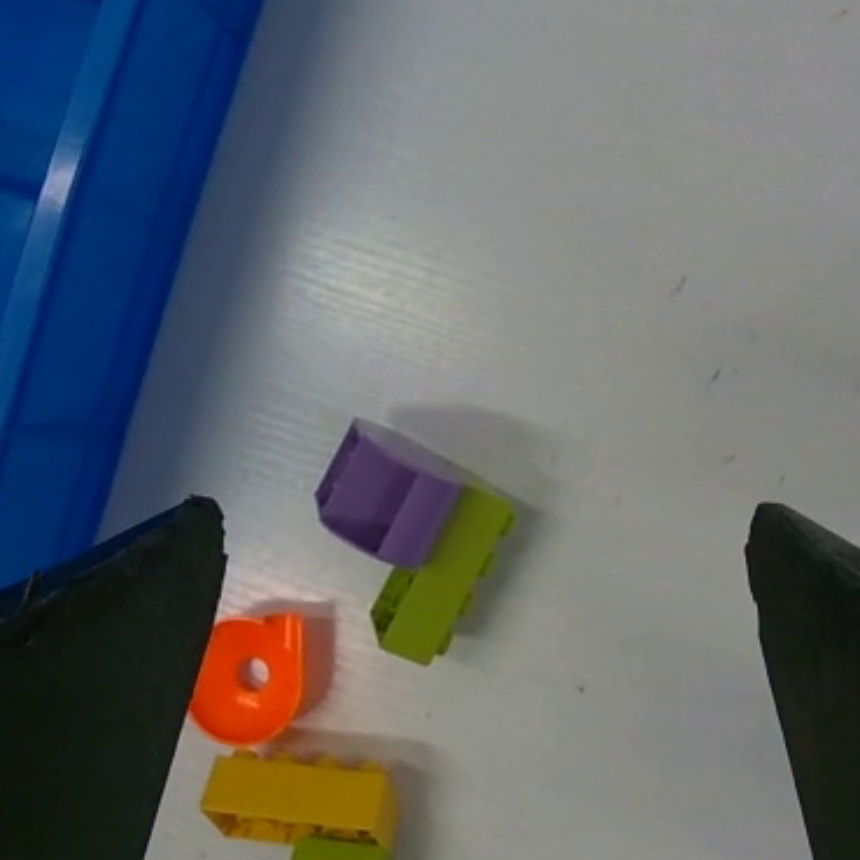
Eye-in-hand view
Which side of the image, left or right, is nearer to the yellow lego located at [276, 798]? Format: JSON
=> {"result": "left"}
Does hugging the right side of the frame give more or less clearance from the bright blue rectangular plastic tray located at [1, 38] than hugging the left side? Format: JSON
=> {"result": "more"}
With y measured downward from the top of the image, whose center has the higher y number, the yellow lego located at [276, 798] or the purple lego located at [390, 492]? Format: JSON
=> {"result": "the yellow lego"}
